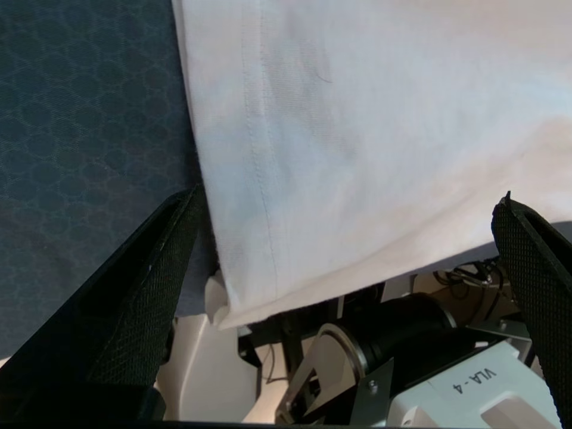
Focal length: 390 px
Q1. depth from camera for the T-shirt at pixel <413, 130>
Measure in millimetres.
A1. Looks like 156mm.

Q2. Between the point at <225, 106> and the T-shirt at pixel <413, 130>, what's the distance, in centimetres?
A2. Just about 7.6cm.

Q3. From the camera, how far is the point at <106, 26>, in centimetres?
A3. Depth: 12.1cm.

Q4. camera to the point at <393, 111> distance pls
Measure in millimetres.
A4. 152mm or so.

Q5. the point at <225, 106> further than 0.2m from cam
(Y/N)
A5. N

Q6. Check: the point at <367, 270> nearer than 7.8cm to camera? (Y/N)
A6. N

